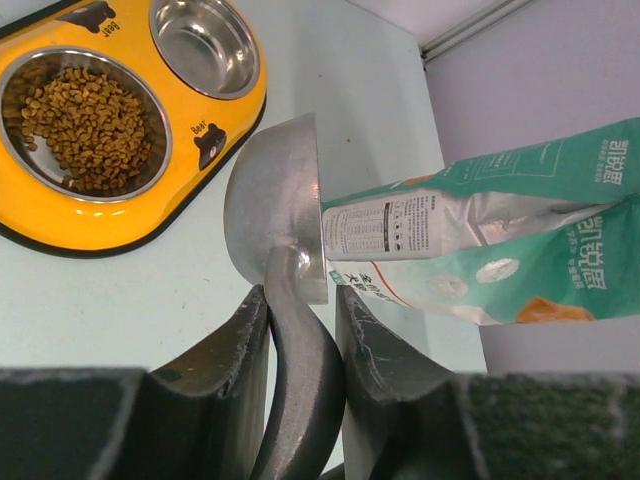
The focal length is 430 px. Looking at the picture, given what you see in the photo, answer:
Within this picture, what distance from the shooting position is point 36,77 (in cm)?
35.6

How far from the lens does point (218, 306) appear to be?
45.7cm

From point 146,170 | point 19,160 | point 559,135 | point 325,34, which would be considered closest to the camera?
point 19,160

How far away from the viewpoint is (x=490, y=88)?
0.867 m

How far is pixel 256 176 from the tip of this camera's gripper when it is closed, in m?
0.050

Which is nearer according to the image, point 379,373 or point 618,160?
point 379,373

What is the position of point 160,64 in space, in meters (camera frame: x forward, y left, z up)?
(0.420, 0.158, 0.173)

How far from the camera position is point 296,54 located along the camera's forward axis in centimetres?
63.0

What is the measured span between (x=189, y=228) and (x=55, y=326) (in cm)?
15.6

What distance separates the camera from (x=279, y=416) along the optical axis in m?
0.098

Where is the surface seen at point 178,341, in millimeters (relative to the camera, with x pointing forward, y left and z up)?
(419, 139, -100)

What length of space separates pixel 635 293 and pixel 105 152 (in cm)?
44.9

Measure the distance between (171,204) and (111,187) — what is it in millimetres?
58

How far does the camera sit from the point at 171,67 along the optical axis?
427 mm

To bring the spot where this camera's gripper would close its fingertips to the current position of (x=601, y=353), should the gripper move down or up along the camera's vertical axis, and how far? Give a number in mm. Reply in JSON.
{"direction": "down", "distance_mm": 175}

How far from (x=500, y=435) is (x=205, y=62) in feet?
1.800

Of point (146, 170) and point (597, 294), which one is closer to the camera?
point (597, 294)

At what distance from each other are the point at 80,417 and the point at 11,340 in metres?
0.378

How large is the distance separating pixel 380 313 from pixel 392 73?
45.2cm

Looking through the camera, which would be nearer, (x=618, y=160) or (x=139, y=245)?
(x=618, y=160)

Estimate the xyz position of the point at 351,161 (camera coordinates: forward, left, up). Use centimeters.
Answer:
(66.4, -4.8, 12.1)

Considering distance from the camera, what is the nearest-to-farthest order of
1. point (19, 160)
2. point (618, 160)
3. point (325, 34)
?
1. point (19, 160)
2. point (618, 160)
3. point (325, 34)

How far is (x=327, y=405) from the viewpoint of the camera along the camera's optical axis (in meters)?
0.101

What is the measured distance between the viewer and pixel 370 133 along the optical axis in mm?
712

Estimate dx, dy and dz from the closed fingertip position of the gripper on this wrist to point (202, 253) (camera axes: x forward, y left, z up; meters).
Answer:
(0.309, 0.121, 0.005)

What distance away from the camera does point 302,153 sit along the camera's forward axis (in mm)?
161

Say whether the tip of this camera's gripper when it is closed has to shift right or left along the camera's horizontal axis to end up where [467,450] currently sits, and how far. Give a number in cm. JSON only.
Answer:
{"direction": "right", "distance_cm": 1.7}
